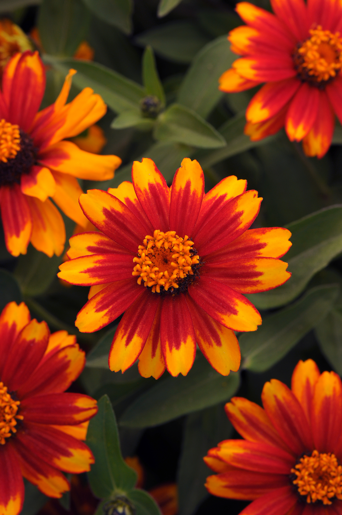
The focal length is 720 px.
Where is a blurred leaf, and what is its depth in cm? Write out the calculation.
Location: (180, 395)
Opposite edges: (119, 421), (238, 374)
Apparent size = √((238 − 119)² + (421 − 374)²) = 128 px
Physical size ≈ 3.5 cm
Distance from the camera = focal length × physical size / apparent size = 720 × 3.5 / 128 = 19.7 cm
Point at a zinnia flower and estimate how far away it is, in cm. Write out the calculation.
Location: (173, 267)
Opposite edges: (79, 327), (258, 211)
Apparent size = √((258 − 79)² + (327 − 211)²) = 213 px
Physical size ≈ 4.9 cm
Distance from the camera = focal length × physical size / apparent size = 720 × 4.9 / 213 = 16.6 cm
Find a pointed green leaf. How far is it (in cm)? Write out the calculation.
Location: (107, 455)
Opposite edges: (100, 399), (112, 496)
Apparent size = √((112 − 100)² + (496 − 399)²) = 98 px
Physical size ≈ 2.5 cm
Distance from the camera = focal length × physical size / apparent size = 720 × 2.5 / 98 = 18.4 cm
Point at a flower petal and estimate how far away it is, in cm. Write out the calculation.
Location: (249, 274)
Opposite edges: (203, 273), (290, 274)
Apparent size = √((290 − 203)² + (274 − 273)²) = 87 px
Physical size ≈ 2.0 cm
Distance from the camera = focal length × physical size / apparent size = 720 × 2.0 / 87 = 16.6 cm
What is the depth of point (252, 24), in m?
0.20
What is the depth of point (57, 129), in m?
0.19
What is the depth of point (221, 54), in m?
0.23
